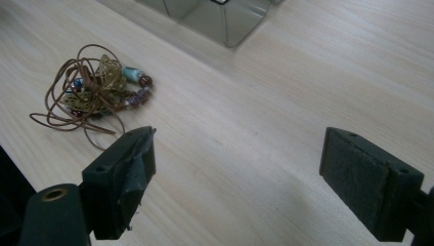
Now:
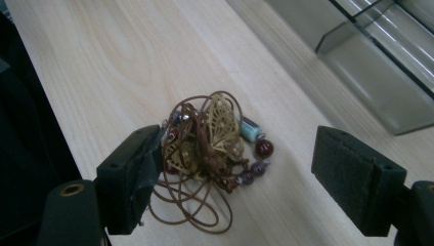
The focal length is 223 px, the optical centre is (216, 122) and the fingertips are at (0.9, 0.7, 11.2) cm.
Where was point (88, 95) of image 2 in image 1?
[7, 93]
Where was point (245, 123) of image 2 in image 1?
[127, 69]
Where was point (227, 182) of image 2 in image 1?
[117, 106]
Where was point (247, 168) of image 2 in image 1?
[132, 95]
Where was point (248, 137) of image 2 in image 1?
[132, 79]
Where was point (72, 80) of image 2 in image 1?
out of view
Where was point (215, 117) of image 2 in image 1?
[104, 71]
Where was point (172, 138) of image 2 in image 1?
[73, 92]
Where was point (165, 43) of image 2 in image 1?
[68, 44]
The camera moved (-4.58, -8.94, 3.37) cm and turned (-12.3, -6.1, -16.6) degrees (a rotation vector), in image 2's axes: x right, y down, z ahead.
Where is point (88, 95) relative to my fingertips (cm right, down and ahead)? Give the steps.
Match in image 1: (7, 93)
Lens distortion: small
With the camera's turn undone = (7, 93) rotated by (12.3, 6.1, 16.6) degrees = (57, -9)
Shift in y = -9 - 95 = -104 px
Pixels from centre = -9 - 122 = -131 px
Depth = (focal length * move down - pixels from centre * move ahead) / shift = (223 * (-8.94) - (-131) * 3.37) / (-104) = (-1993.62 - (-441.47)) / (-104) = -1552.15 / (-104) = 14.9 cm
Right of the camera = (x - centre x) * depth / focal length = (88 - 216) * 14.9 / 223 = -8.6 cm
Down from the camera = (y - centre y) * depth / focal length = (95 - 122) * 14.9 / 223 = -1.8 cm
From the fingertips = (right, down, depth) - fingertips = (-8.6, -1.8, 14.9) - (0.9, 0.7, 11.2) = (-9.5, -2.5, 3.7) cm
Would closing now pinch that exact spot? no
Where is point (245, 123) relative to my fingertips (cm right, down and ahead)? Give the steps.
Match in image 1: (127, 69)
Lens distortion: small
With the camera's turn undone = (127, 69) rotated by (12.3, 6.1, 16.6) degrees = (173, -4)
Shift in y = -4 - 123 = -127 px
Pixels from centre = -4 - 122 = -126 px
Depth = (focal length * move down - pixels from centre * move ahead) / shift = (223 * (-8.94) - (-126) * 3.37) / (-127) = (-1993.62 - (-424.62)) / (-127) = -1569 / (-127) = 12.4 cm
Right of the camera = (x - centre x) * depth / focal length = (245 - 216) * 12.4 / 223 = 1.6 cm
Down from the camera = (y - centre y) * depth / focal length = (123 - 122) * 12.4 / 223 = 0.1 cm
From the fingertips = (right, down, depth) - fingertips = (1.6, 0.1, 12.4) - (0.9, 0.7, 11.2) = (0.7, -0.6, 1.2) cm
Would closing now pinch that exact spot? maybe
